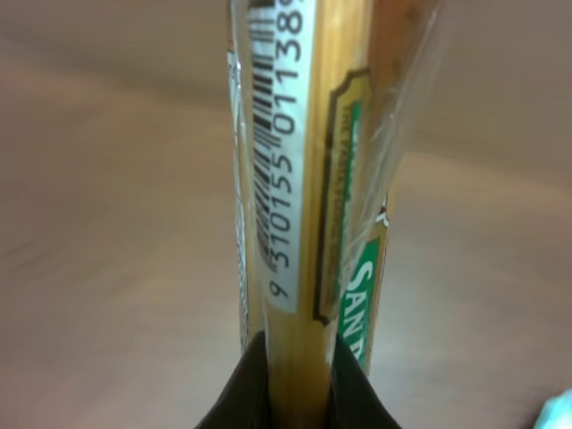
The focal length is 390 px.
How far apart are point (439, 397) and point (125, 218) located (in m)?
0.38

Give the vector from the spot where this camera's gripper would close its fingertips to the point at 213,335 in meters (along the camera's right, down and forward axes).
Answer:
(-0.076, 0.089, 0.302)

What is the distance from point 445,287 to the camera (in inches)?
16.33

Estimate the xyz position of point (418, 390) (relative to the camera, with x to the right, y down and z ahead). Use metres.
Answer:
(0.131, 0.172, 0.374)

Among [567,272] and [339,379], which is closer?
[339,379]

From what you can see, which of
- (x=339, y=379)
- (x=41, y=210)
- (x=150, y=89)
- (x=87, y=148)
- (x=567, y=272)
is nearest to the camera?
(x=339, y=379)

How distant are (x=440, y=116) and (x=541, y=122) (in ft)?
0.33

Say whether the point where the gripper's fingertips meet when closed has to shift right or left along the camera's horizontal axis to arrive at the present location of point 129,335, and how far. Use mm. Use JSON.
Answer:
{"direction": "left", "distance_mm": 161}

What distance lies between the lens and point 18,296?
16.30 inches

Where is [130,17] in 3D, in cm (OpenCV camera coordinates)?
(-16.8, -21.4, 42.0)

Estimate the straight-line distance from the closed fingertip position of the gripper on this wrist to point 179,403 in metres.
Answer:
0.33

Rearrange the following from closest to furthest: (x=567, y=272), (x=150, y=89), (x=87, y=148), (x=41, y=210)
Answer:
(x=567, y=272), (x=41, y=210), (x=87, y=148), (x=150, y=89)

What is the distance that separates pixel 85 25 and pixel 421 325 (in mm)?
505

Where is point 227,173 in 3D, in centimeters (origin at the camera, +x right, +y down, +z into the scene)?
(-7.1, -5.0, 47.4)

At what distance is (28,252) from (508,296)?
53.0 centimetres

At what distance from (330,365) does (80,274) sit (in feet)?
1.39

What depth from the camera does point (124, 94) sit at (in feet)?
1.72

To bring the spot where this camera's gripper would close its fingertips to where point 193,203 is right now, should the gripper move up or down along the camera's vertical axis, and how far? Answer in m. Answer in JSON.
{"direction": "up", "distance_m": 0.048}

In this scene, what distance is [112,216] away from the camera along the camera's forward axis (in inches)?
17.77

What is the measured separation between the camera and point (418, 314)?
1.324 feet

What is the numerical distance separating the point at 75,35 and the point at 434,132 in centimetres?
44.8

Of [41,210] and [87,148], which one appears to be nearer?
[41,210]

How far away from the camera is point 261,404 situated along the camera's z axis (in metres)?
0.07

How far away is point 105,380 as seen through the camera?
379mm

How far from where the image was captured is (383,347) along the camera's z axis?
39.0cm

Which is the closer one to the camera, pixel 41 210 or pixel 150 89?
pixel 41 210

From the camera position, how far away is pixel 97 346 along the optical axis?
1.288ft
